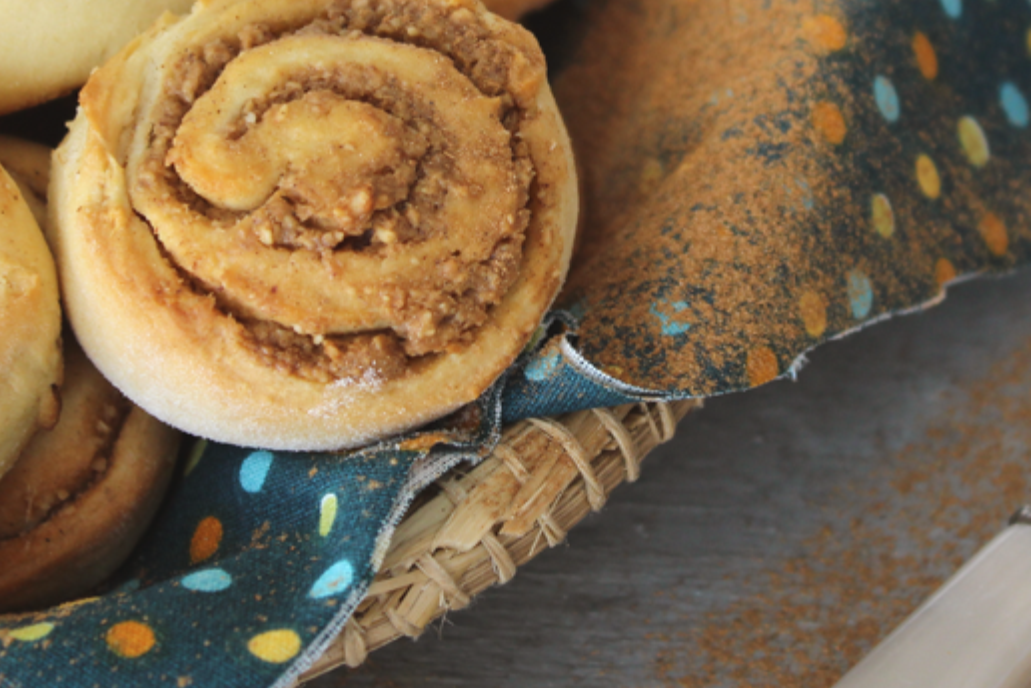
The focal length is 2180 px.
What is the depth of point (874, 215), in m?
0.340
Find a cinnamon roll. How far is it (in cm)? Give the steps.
Pixel: (314, 209)
Edge pixels: (66, 301), (558, 117)
Apparent size = sqrt((558 - 66)**2 + (301 - 117)**2) = 525 px
Actual size ~ 7.5 cm
Distance = focal length * actual size / apparent size = 2180 * 7.5 / 525 = 31.1 cm
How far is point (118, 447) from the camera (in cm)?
33.1
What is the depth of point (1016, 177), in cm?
37.0
